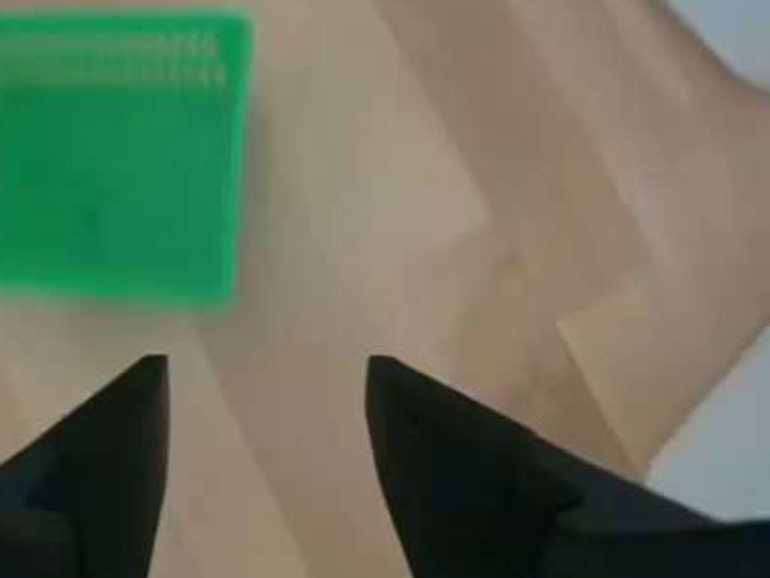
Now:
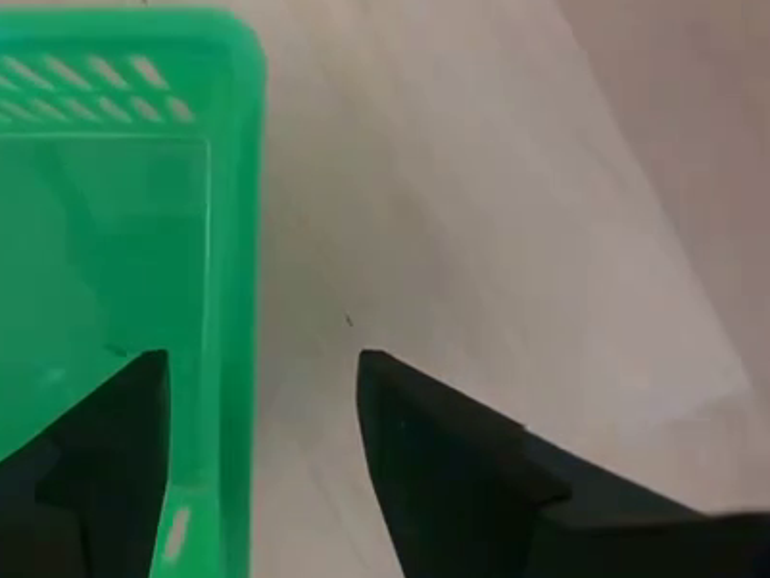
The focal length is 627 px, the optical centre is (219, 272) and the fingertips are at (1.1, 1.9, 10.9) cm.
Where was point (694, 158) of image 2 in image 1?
[459, 105]
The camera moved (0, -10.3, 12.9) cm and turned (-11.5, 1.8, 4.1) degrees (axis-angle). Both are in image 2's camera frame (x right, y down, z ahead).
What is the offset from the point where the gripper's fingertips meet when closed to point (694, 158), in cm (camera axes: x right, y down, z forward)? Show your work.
In image 1: (459, 105)
Lens distortion: small
Without the rotation = (459, 105) rotated by (11.5, -1.8, -4.1) degrees = (437, -54)
Disparity in x = 437 - 694 = -257 px
Pixels from centre = 437 - 219 = 218 px
Depth = (focal length * move right - pixels from centre * move ahead) / disparity = (627 * 0 - 218 * 12.9) / (-257) = (0 - 2812.2) / (-257) = -2812.2 / (-257) = 10.9 cm
Right of the camera = (x - centre x) * depth / focal length = (694 - 219) * 10.9 / 627 = 8.3 cm
Down from the camera = (y - centre y) * depth / focal length = (158 - 272) * 10.9 / 627 = -2.0 cm
From the fingertips = (right, down, depth) - fingertips = (8.3, -2.0, 10.9) - (1.1, 1.9, 10.9) = (7.2, -3.9, 0.0) cm
Between the fingers? no
